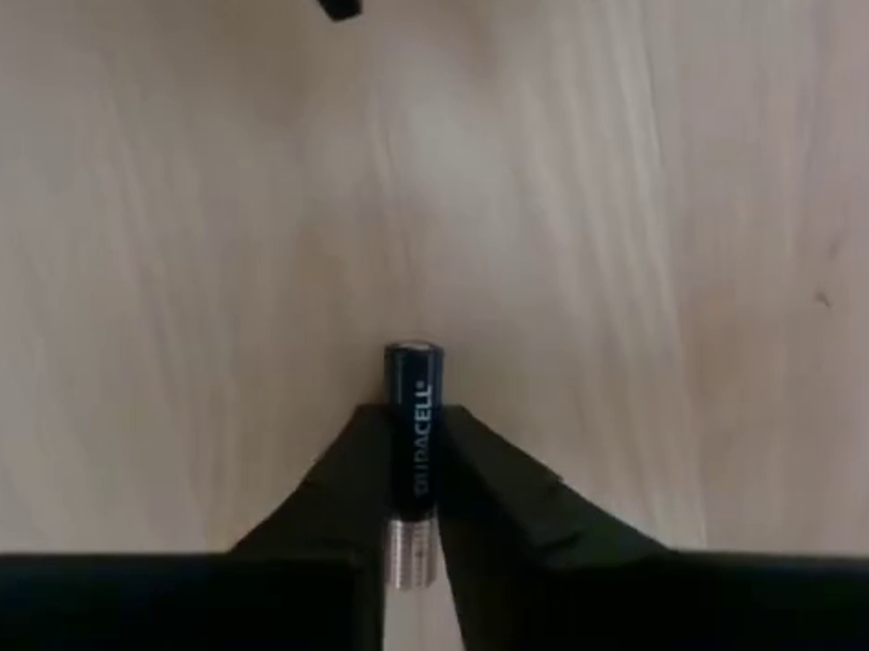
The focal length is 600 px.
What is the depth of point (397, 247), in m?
0.087
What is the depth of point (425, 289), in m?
0.088
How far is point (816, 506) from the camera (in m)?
0.094
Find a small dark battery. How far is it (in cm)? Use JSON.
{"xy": [414, 359], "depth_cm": 8.8}
